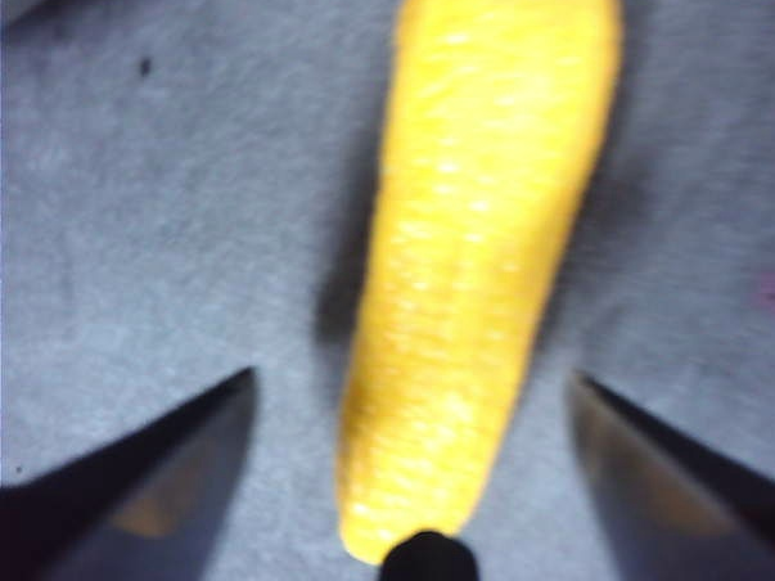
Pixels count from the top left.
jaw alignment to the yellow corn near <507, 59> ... 2 cm right, then 7 cm up.
